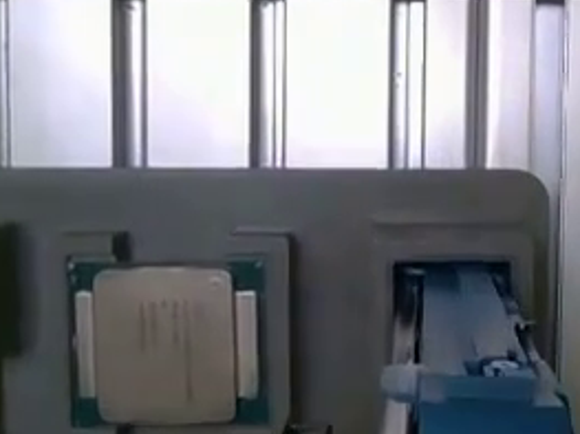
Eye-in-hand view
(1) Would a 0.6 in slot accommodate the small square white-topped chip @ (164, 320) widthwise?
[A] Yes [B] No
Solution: [B] No
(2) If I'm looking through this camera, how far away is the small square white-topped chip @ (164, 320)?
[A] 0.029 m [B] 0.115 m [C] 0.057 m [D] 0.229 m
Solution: [D] 0.229 m
